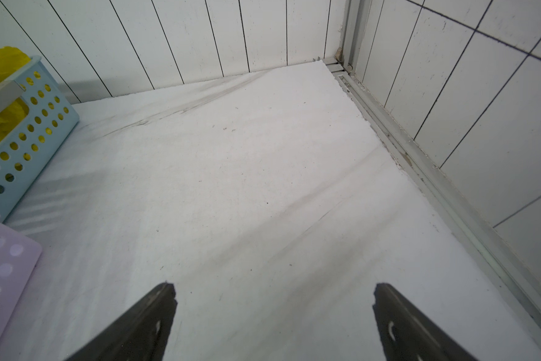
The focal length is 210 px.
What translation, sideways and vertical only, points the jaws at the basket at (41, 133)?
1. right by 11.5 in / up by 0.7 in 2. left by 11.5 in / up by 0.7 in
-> 2. left by 11.5 in / up by 0.7 in
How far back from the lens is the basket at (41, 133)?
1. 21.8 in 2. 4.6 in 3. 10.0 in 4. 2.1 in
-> 3. 10.0 in
